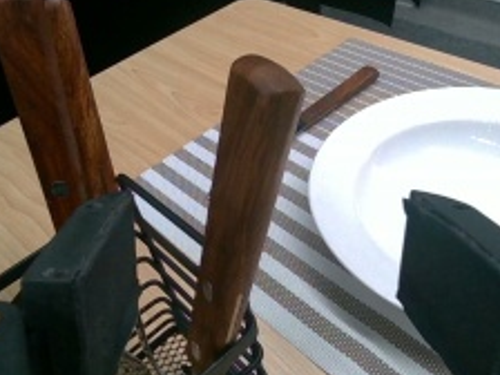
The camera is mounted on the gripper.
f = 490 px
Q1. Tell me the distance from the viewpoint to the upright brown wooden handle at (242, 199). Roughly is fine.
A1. Roughly 10 cm from the viewpoint.

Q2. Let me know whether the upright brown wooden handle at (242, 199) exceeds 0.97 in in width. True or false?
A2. False

